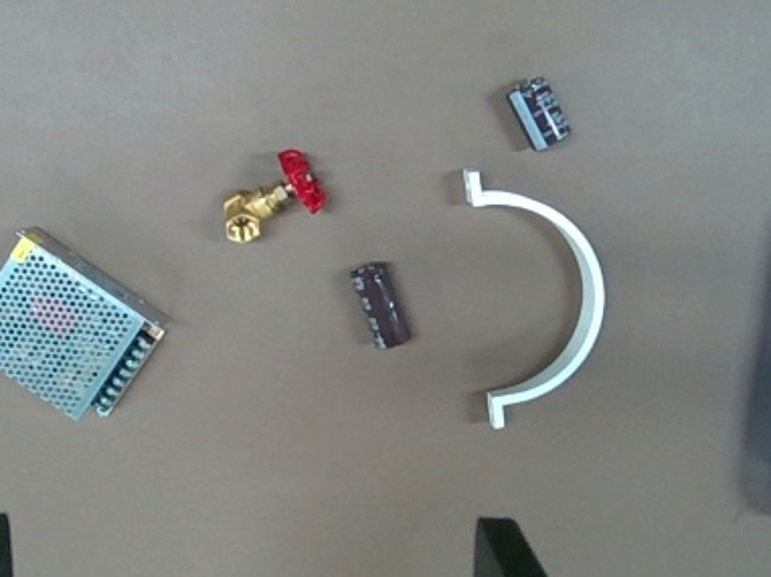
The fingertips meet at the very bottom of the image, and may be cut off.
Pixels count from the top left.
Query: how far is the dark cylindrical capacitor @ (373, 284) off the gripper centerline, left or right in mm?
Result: right by 71
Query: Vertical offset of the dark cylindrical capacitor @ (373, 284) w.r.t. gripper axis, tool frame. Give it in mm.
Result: up by 9
